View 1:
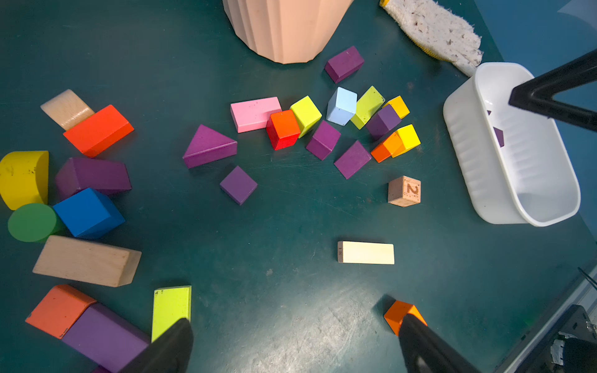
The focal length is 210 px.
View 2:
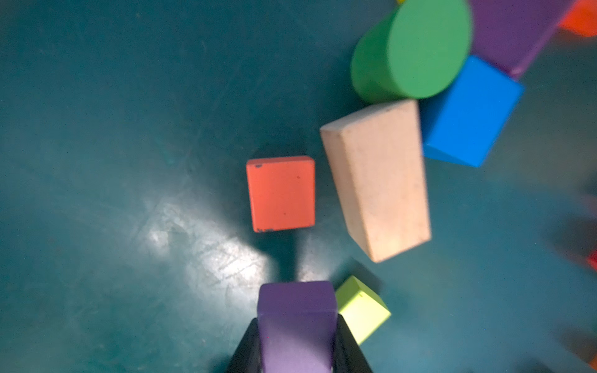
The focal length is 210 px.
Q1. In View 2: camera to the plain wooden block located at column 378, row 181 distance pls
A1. about 3.3in

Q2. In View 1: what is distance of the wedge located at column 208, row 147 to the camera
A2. about 8.5in

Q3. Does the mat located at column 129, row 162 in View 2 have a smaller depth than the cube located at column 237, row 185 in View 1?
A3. yes

